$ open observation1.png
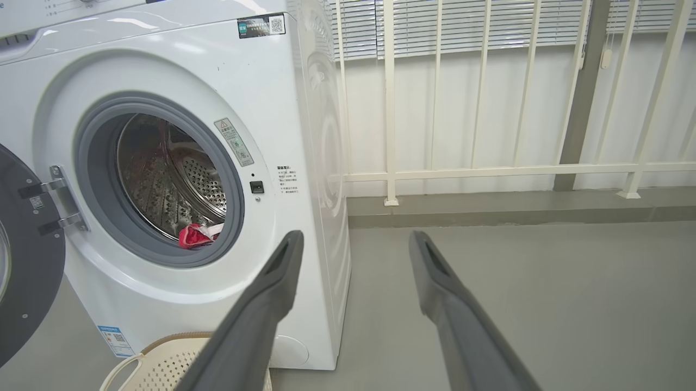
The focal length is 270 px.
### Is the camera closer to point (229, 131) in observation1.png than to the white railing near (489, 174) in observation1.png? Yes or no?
Yes.

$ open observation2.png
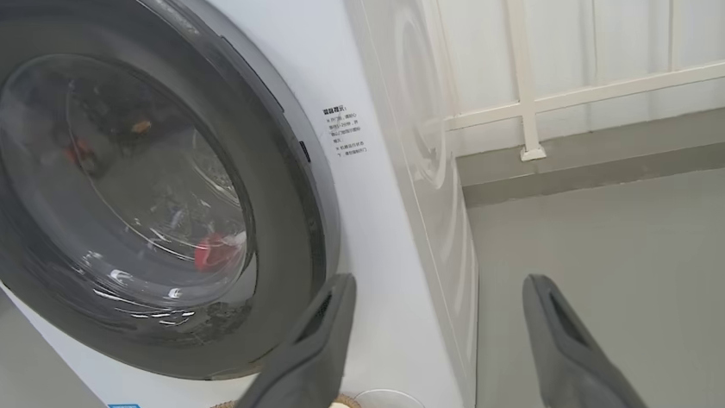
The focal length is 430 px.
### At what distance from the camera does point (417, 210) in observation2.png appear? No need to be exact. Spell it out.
Four hundred seventy-six millimetres.

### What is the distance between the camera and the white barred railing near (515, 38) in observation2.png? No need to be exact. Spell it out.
One thousand two hundred one millimetres.

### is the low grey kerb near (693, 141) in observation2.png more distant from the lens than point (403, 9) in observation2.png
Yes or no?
Yes.

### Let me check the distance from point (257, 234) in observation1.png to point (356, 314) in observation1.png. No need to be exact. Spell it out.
Four hundred fifty-eight millimetres.

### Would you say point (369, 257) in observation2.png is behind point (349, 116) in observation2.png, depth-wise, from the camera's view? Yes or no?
Yes.

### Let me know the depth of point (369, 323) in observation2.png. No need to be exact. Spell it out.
Five hundred fourteen millimetres.

